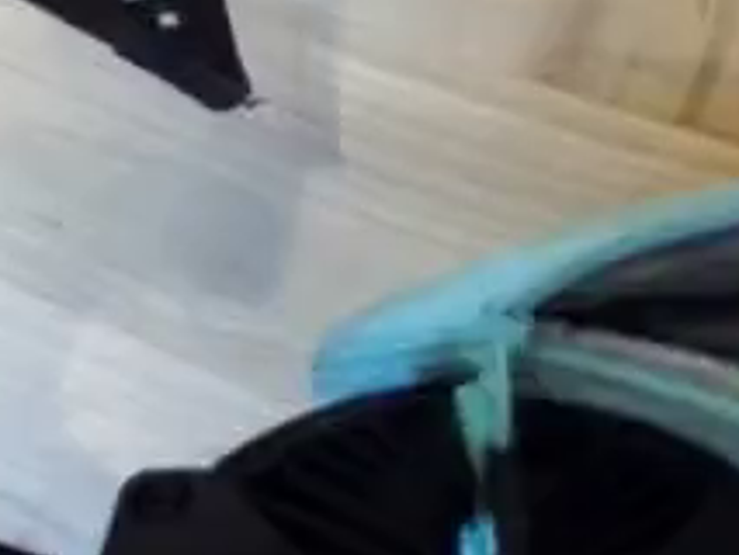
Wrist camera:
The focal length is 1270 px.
[INFO] the spot at pixel (699, 109) to the spot at pixel (522, 109) straight line (inches): 1.6
[INFO] camera-to-spot at pixel (640, 78) distance (inches): 11.4
[INFO] the spot at pixel (19, 261) distance from lens (inches): 12.9
[INFO] viewer distance to the spot at pixel (522, 109) (inches): 11.7
[INFO] viewer distance to the spot at pixel (19, 109) (inches): 13.3
[INFO] shallower of the spot at pixel (1, 549) and the spot at pixel (581, 102): spot at pixel (1, 549)
[INFO] the spot at pixel (699, 109) depth estimate (inches): 11.2
